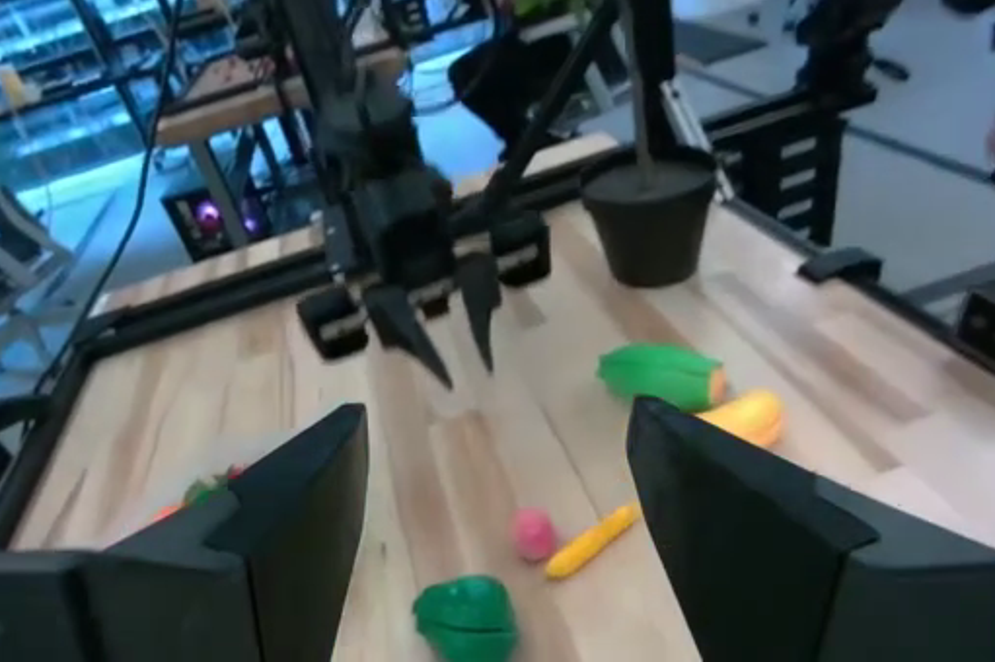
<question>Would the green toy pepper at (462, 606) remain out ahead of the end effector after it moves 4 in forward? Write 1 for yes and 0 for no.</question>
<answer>1</answer>
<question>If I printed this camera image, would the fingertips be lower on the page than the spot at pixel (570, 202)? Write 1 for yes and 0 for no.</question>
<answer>1</answer>
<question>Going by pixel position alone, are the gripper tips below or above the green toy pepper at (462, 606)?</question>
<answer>above</answer>
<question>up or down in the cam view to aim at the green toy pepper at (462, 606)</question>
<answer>down</answer>
